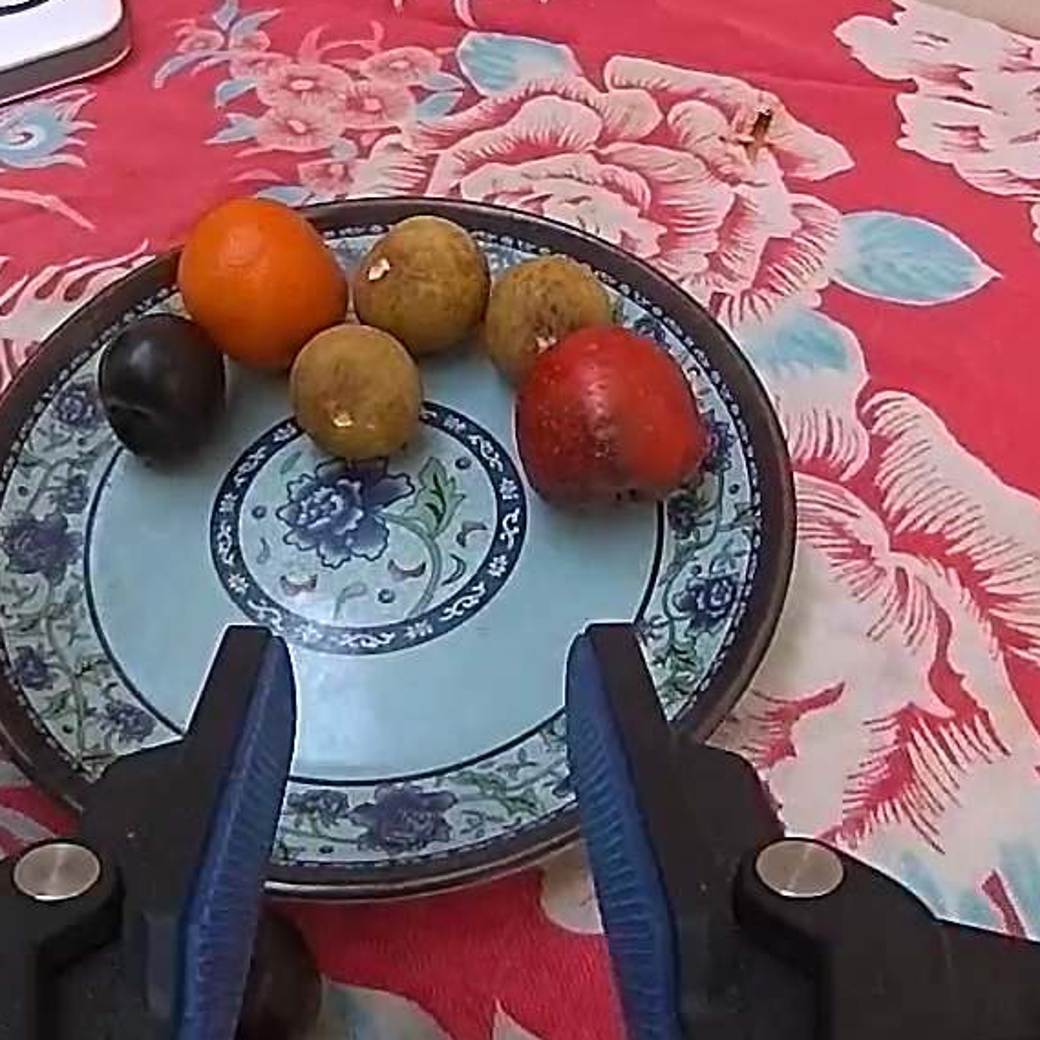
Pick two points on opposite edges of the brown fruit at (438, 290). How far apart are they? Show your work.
Actual size ≈ 2.5 cm
Endpoints: (371, 249), (481, 317)
Apparent size = √((481 - 371)² + (317 - 249)²) = 129 px
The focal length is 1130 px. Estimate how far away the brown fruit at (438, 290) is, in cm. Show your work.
Distance = focal length × actual size / apparent size = 1130 × 2.5 / 129 = 21.9 cm
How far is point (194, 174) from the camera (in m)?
0.279
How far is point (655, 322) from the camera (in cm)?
21.8
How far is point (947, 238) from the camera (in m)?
0.246
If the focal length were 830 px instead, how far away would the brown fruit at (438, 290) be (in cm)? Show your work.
Distance = focal length × actual size / apparent size = 830 × 2.5 / 129 = 16.1 cm
